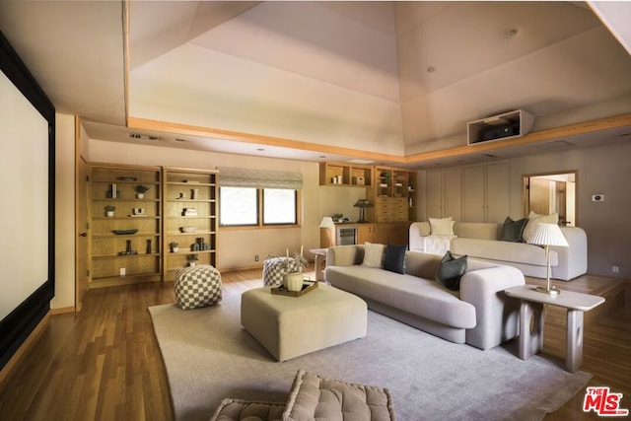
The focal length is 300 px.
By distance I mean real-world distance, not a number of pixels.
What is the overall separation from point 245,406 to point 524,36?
16.7 ft

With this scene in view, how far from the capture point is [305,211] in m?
7.05

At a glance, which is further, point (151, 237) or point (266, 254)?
point (266, 254)

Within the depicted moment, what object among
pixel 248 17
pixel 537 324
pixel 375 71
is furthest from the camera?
pixel 375 71

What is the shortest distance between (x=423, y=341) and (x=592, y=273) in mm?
4727

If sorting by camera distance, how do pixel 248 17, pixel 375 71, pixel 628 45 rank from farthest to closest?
pixel 375 71 → pixel 248 17 → pixel 628 45

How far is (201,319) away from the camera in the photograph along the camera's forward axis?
328 centimetres

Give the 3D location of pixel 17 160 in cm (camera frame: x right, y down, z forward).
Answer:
(-226, -38, 225)

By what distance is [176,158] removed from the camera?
557 cm

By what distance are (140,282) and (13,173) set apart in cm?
331

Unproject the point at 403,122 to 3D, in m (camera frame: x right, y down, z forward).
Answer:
(1.95, -1.94, 6.57)

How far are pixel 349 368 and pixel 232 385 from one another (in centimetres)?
87

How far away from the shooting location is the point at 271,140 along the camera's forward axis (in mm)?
5277

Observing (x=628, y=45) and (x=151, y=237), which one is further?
(x=151, y=237)

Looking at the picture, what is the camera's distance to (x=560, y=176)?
765 cm

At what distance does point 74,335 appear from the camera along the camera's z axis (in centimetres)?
291

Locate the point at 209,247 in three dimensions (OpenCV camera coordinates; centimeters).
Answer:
(-201, 71, 566)

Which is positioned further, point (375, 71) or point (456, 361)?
point (375, 71)

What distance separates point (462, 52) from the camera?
4.40m

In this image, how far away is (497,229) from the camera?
595 cm

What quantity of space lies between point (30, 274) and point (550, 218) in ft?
22.4

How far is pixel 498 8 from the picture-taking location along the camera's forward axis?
360 centimetres

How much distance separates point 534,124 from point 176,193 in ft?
20.9
